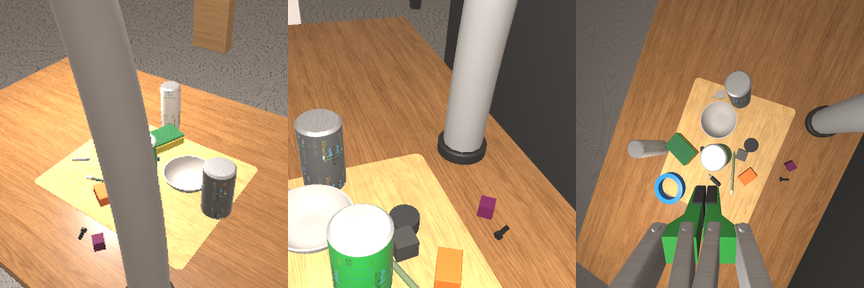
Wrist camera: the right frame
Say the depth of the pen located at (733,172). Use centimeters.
46.1 cm from the camera.
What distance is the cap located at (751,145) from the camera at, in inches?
Maybe 17.1 in.
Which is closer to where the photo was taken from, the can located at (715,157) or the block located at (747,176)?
Should be the can.
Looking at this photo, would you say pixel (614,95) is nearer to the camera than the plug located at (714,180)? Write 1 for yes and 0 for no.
0
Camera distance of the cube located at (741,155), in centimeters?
That's 43.3 cm.
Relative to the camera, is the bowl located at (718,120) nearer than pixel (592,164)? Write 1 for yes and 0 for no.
1
